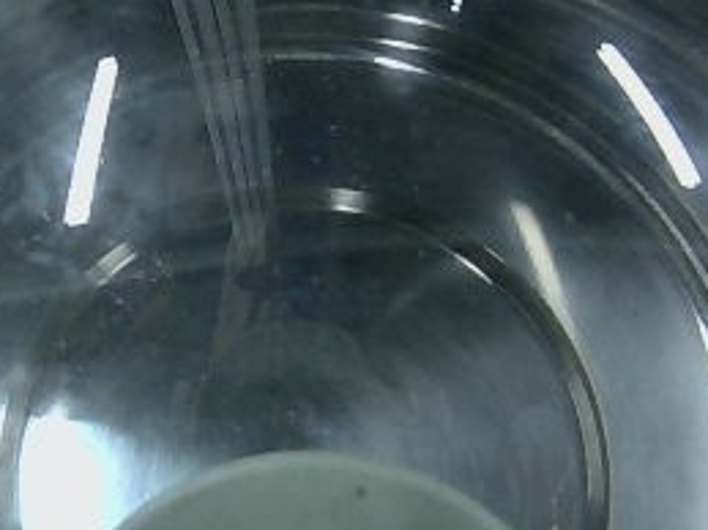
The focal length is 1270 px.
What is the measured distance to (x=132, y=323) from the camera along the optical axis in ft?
0.811

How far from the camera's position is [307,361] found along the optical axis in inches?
10.04

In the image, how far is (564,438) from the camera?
257mm

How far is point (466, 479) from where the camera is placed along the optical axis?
0.259m

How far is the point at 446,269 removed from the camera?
25.2 centimetres

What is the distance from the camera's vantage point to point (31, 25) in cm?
20.2

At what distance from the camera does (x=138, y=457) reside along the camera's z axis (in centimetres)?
25.3

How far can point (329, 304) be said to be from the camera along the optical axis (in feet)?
0.831

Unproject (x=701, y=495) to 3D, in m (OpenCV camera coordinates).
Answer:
(0.064, 0.043, 0.245)

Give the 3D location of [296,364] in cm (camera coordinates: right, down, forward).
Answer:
(-1.2, 2.0, 25.5)

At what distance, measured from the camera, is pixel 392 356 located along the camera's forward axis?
0.841ft

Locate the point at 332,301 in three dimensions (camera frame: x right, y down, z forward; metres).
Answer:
(-0.004, 0.007, 0.253)
